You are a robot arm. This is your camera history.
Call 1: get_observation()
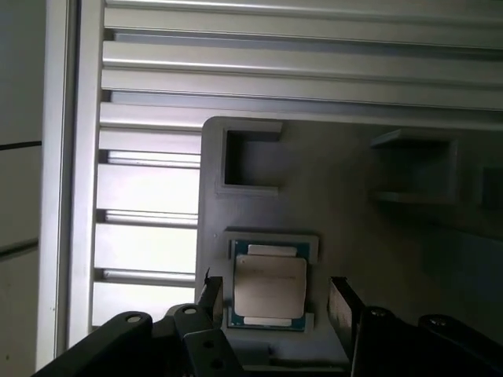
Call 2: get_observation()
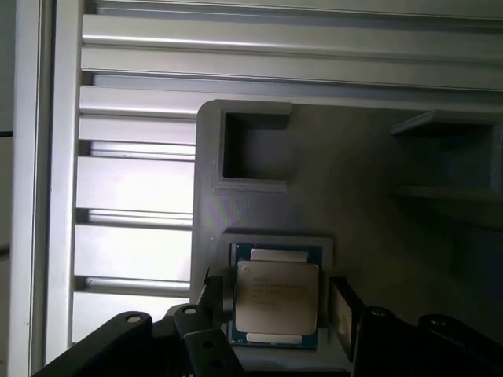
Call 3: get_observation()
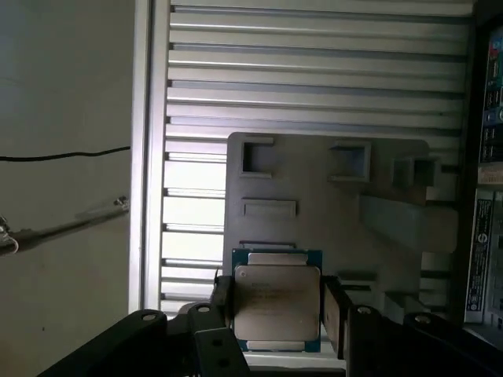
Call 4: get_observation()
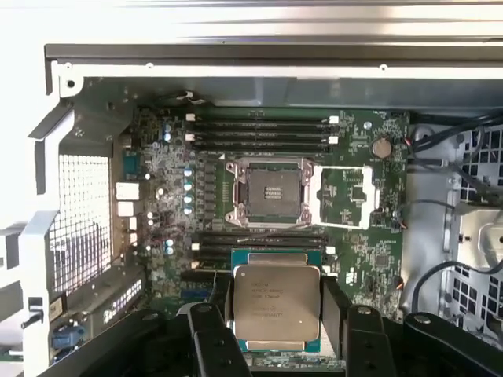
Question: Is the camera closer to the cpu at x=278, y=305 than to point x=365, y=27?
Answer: Yep.

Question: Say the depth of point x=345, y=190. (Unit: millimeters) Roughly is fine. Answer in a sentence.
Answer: Point x=345, y=190 lies at roughly 337 mm from the camera.

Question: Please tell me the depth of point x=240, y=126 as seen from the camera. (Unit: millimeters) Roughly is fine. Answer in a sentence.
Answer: The range from the camera to point x=240, y=126 is 333 mm.

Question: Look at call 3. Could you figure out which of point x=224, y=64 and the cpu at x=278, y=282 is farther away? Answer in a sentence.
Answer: Measured from the camera, the farther of point x=224, y=64 and the cpu at x=278, y=282 is point x=224, y=64.

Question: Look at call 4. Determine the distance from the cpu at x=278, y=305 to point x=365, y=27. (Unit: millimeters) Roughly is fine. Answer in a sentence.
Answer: As the crow flies, the cpu at x=278, y=305 to point x=365, y=27 is 326 mm.

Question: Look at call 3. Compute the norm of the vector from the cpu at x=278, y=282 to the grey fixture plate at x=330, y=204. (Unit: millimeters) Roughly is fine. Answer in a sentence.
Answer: Taking depth into account, the cpu at x=278, y=282 and the grey fixture plate at x=330, y=204 are 198 mm apart.

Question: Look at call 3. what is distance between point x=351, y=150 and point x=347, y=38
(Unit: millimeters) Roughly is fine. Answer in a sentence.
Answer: Going straight from point x=351, y=150 to point x=347, y=38 covers 122 mm.

